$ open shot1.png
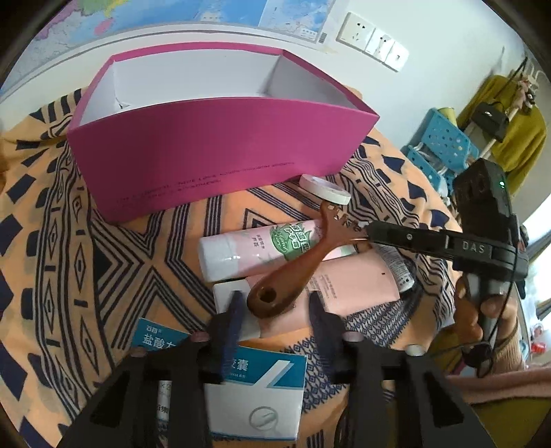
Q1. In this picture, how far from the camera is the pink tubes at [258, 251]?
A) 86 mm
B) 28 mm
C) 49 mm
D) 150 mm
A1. D

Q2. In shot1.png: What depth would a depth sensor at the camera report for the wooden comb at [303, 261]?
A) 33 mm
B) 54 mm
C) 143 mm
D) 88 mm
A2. C

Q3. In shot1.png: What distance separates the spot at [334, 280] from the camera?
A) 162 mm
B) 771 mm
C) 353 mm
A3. A

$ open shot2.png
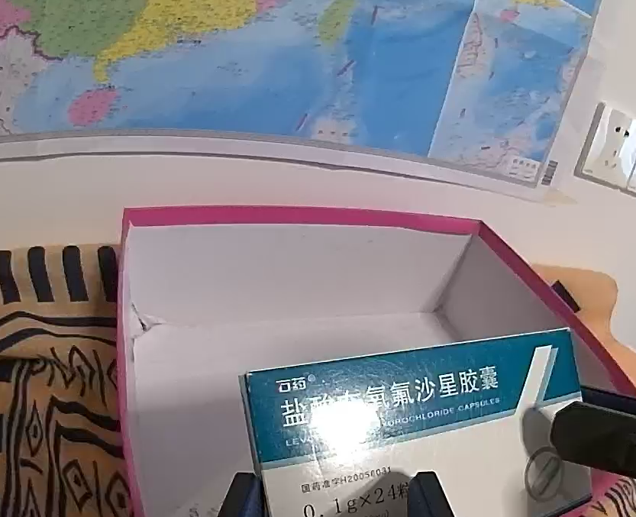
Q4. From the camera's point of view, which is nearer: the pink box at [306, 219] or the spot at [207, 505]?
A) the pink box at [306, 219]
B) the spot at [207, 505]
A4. B

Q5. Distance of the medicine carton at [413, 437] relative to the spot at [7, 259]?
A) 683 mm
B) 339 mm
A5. B

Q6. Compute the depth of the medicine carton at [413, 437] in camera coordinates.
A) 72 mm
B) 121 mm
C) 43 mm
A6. B

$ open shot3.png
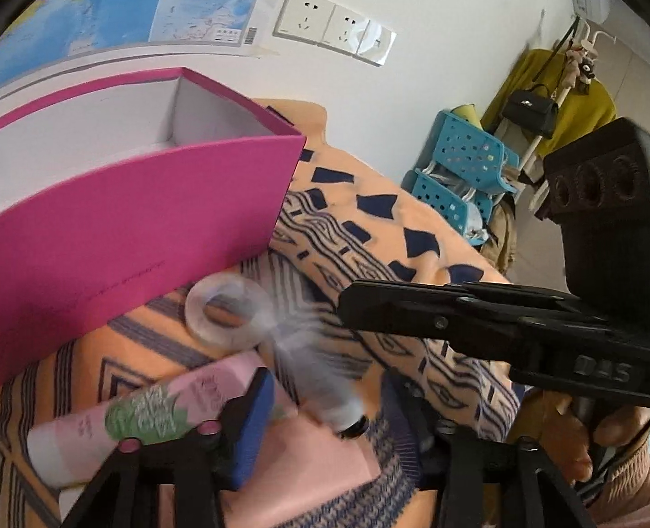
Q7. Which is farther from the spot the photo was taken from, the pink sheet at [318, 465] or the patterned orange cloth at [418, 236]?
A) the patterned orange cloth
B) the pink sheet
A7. A

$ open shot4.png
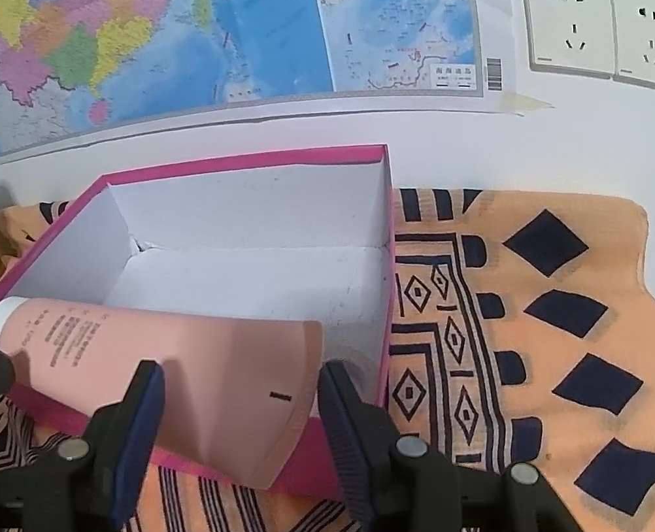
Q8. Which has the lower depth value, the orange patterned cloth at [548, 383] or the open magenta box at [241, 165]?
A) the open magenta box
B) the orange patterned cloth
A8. B

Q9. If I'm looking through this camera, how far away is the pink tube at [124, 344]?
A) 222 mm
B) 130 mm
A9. B

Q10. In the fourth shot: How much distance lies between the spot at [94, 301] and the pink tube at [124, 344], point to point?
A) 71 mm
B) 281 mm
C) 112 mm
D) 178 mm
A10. B

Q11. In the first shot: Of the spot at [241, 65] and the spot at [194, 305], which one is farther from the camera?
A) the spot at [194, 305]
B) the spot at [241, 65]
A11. B

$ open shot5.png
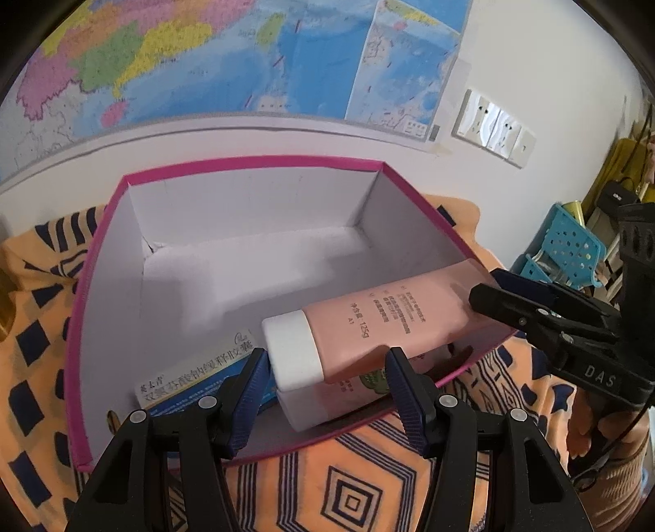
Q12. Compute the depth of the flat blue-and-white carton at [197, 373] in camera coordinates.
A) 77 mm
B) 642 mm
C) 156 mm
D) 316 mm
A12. C

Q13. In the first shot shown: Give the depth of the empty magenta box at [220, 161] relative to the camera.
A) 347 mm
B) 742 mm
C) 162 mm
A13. C

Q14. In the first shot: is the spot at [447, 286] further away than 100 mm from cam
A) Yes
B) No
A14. A

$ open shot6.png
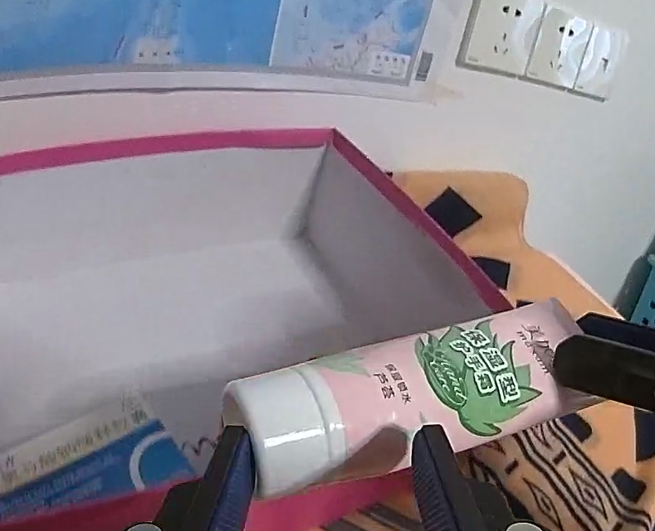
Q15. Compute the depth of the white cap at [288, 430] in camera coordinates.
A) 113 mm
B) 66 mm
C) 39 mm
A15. A

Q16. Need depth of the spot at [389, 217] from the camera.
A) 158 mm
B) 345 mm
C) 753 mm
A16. B

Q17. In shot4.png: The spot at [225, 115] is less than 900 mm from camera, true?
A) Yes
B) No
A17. A

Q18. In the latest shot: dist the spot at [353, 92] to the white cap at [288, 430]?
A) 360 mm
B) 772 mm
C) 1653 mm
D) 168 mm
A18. A

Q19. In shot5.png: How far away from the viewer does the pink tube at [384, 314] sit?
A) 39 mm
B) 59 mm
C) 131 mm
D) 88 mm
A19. C

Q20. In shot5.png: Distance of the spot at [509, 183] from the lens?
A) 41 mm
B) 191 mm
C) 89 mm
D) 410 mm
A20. D

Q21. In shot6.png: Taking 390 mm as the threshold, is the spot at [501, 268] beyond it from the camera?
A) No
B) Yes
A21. B

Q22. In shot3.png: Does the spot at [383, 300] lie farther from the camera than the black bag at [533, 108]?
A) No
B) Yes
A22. A

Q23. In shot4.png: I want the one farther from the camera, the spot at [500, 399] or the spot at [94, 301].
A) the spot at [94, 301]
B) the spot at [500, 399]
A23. A

